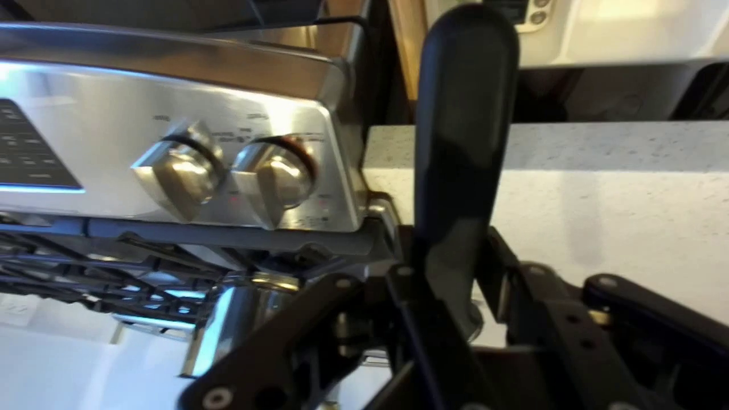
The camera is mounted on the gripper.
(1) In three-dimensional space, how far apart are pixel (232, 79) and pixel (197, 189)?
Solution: 8.3 cm
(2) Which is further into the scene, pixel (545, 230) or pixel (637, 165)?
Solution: Pixel (545, 230)
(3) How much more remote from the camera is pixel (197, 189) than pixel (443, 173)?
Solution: 15.0 cm
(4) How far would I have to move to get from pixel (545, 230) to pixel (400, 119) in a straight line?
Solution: 14.3 cm
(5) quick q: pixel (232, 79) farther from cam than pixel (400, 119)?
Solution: No
